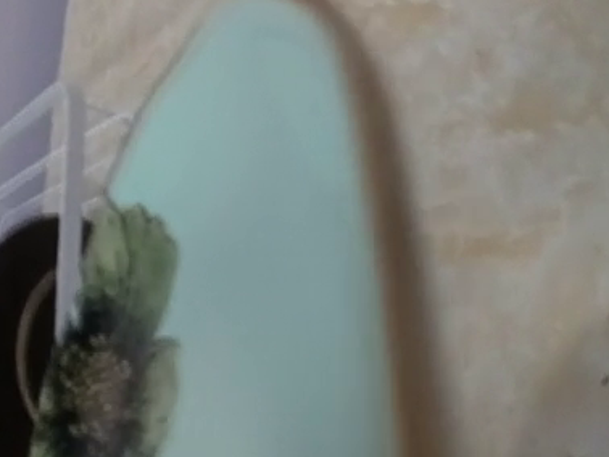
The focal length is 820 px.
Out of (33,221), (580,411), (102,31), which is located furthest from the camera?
(102,31)

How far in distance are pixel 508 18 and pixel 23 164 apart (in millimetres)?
554

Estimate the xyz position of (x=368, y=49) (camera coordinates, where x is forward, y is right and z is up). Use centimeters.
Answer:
(39.5, 3.1, 8.8)

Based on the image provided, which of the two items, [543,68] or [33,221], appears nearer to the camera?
[543,68]

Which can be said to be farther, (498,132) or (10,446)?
(10,446)

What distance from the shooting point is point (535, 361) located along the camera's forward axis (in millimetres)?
301

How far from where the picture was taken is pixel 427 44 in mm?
364

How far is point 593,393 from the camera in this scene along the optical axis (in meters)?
0.28

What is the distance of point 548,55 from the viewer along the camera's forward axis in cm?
31.0

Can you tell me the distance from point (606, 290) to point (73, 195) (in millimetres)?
242

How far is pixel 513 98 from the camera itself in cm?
32.3

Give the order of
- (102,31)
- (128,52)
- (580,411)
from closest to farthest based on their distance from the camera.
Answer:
(580,411), (128,52), (102,31)

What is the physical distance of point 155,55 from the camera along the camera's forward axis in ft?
1.90

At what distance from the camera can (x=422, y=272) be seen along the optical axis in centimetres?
35.2

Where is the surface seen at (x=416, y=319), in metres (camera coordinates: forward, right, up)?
(0.353, 0.048, -0.039)

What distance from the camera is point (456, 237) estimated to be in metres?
0.34

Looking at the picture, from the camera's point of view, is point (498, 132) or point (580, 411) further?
point (498, 132)

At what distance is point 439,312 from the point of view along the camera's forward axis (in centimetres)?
34.3

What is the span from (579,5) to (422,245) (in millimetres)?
120

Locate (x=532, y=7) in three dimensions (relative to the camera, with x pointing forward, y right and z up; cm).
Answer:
(31.9, 9.2, 8.9)

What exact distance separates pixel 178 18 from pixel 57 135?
0.742 ft

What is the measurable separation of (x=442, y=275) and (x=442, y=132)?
62mm

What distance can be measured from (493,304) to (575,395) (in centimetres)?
5.1
